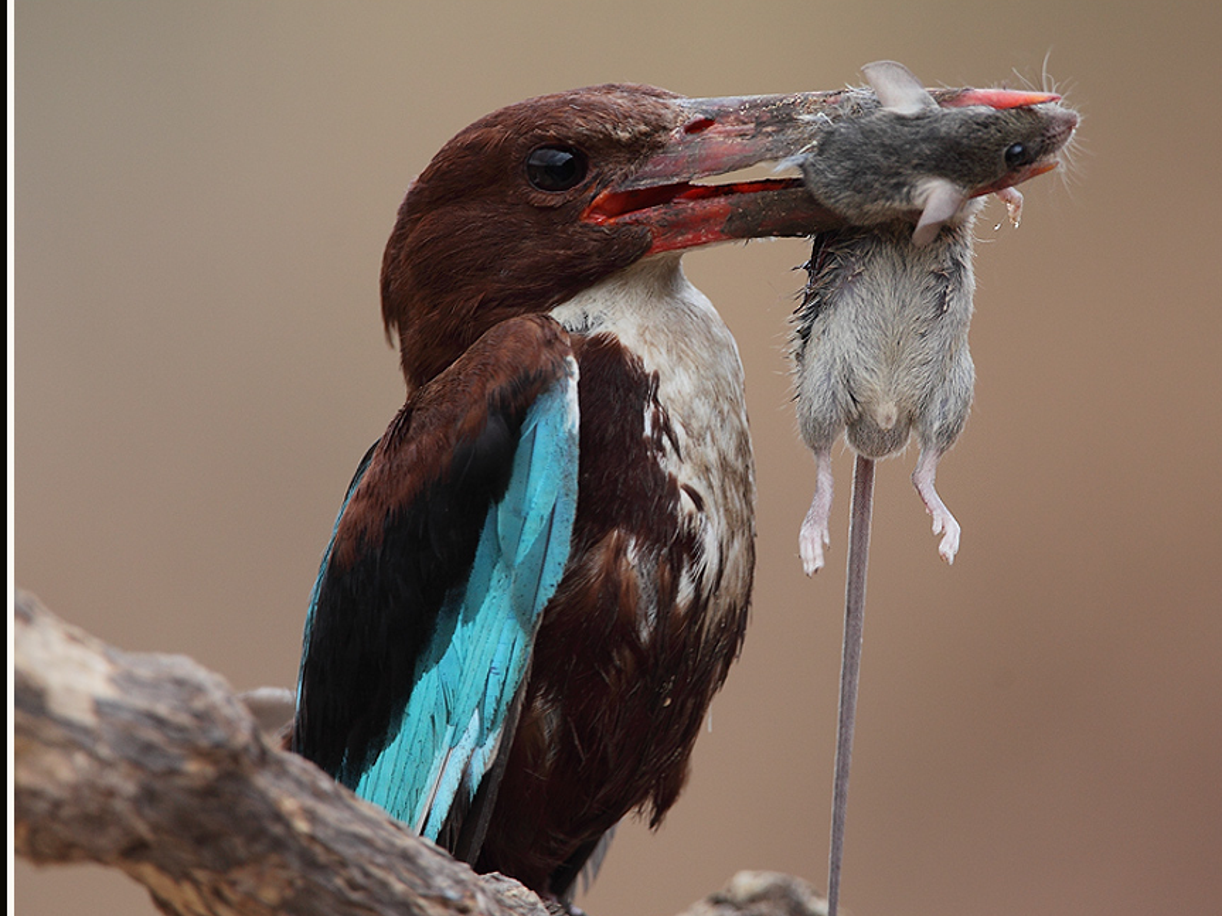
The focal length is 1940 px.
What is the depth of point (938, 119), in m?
0.31
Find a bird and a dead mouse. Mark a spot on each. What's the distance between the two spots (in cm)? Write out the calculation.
Bird: at (555, 477), depth: about 30.4 cm
Dead mouse: at (901, 313), depth: about 31.5 cm
Difference in the image plane: about 6.1 cm
Depth difference = 31.5 - 30.4 = 1.1 cm
Straight-line distance = sqrt(difference in the image plane^2 + depth difference^2) = sqrt(6.1^2 + 1.1^2) = 6.2 cm
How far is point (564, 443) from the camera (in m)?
0.30
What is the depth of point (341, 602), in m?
0.32
